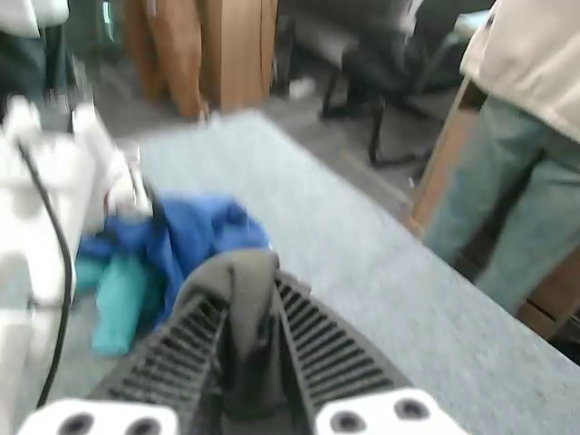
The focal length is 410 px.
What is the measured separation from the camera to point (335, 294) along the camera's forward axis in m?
0.482

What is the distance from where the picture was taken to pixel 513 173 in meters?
0.878

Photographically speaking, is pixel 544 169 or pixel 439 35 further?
pixel 439 35

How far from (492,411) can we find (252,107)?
193.9cm

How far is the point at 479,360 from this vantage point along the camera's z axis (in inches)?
17.23

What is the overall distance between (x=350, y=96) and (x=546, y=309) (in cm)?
139.4

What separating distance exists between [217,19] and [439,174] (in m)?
1.161

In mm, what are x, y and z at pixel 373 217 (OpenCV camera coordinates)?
(126, 6, 583)

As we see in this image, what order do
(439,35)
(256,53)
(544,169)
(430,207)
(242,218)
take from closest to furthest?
1. (242,218)
2. (544,169)
3. (430,207)
4. (439,35)
5. (256,53)

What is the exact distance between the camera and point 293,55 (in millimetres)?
2315

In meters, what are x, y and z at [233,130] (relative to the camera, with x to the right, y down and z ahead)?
(-0.090, -0.146, 0.719)

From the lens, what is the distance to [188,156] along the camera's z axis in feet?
2.139

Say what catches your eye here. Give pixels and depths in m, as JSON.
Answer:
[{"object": "grey shirt", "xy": [246, 299], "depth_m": 0.114}]

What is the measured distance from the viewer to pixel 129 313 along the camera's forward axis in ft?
1.416

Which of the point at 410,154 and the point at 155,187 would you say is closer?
the point at 155,187

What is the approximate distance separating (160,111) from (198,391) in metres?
2.106

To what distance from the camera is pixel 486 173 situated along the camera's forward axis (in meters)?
0.915

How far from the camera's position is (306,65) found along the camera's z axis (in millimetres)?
2477
